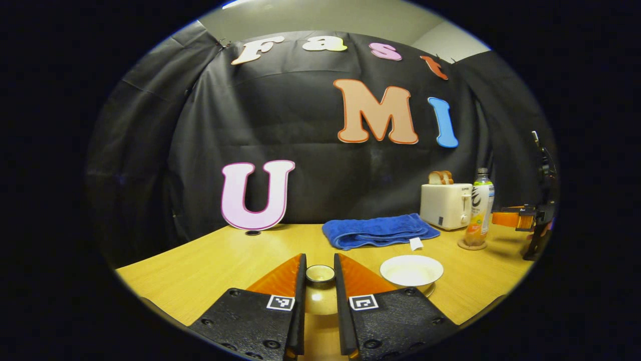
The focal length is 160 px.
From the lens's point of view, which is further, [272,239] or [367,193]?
[367,193]

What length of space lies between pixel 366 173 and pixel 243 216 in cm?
50.7

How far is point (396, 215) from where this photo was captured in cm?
61.8

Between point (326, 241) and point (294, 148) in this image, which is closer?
point (326, 241)

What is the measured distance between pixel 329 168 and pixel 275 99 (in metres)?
0.416

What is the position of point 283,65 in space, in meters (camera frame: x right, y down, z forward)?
(-0.186, -0.649, 0.564)

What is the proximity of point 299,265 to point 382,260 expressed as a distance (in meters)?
0.241

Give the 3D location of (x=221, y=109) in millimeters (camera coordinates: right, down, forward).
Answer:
(-477, -399, 577)

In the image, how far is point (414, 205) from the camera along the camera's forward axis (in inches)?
24.07

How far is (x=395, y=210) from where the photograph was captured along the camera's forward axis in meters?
0.617

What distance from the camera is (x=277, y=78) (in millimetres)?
570

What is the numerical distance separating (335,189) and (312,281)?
20.42 inches

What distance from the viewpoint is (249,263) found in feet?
0.886

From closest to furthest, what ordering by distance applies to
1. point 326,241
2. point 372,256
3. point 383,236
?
point 372,256, point 383,236, point 326,241

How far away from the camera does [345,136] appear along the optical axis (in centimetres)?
56.4

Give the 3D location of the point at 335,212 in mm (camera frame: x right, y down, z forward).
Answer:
(53, 134, 627)

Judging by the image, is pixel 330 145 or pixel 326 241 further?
pixel 330 145

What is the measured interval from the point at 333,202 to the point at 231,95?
2.475 feet

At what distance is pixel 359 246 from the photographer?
36.5 centimetres

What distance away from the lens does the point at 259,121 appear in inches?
23.48

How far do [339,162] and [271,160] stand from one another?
27.1cm

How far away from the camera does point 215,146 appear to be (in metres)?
0.575

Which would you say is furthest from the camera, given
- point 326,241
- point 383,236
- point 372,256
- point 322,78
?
point 322,78
